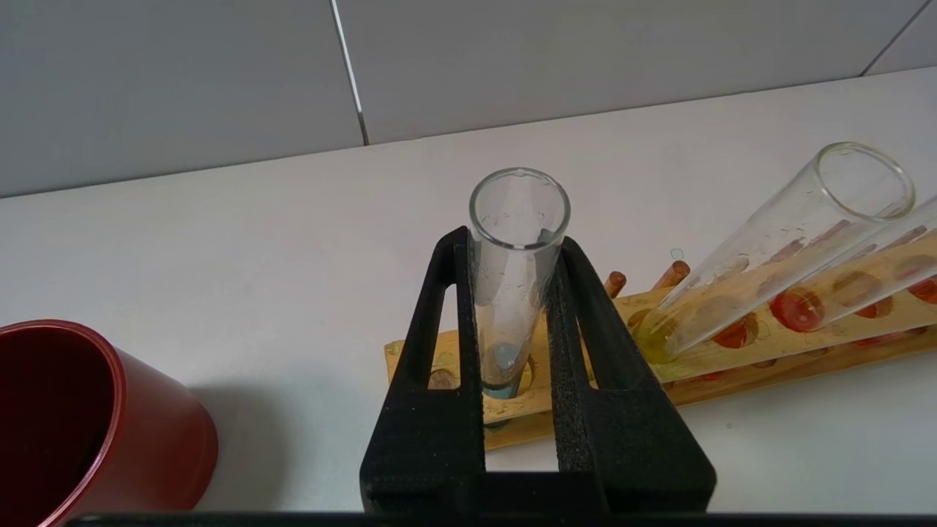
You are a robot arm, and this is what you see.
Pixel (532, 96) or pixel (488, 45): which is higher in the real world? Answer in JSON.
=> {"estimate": "pixel (488, 45)"}
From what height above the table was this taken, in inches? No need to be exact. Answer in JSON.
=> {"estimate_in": 10}
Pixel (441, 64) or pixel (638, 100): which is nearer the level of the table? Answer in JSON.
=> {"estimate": "pixel (638, 100)"}
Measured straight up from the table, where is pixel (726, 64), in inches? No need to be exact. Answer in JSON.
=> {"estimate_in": 1}
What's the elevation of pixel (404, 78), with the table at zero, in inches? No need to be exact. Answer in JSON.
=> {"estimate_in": 2}
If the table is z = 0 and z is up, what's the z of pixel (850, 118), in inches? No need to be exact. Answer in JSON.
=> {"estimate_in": 0}
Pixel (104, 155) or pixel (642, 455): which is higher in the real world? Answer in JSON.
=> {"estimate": "pixel (642, 455)"}
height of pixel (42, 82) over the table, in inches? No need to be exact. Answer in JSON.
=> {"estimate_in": 3}
